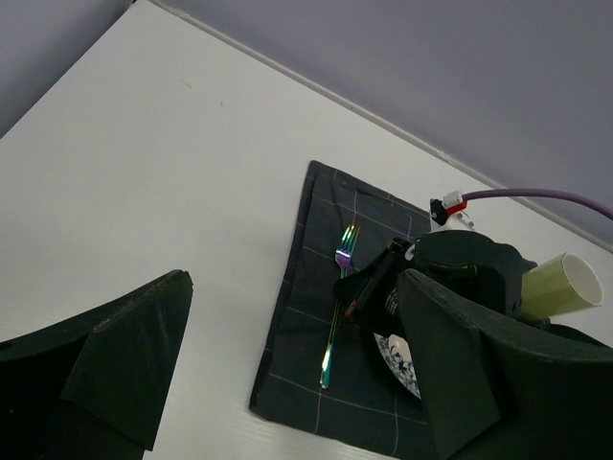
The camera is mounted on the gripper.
From where this photo was taken, how far away is the cloth located at [298, 370]? A rough figure will do. -> 41 centimeters
dist the fork located at [332, 333] to the surface at [526, 402]? A rough figure will do. -> 39 centimeters
camera to the surface at [158, 265] distance pls
A rough figure will do. -> 40 centimeters
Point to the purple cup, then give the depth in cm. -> The camera can't see the purple cup from here.
Find the cup. Give the pixel, then the depth in cm. -> [560, 283], 53 centimeters
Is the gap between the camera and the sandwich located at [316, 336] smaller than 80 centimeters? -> I don't see a sandwich.
How far is the surface at [167, 37] from the surface at [489, 99]? A rough figure will do. -> 54 centimeters
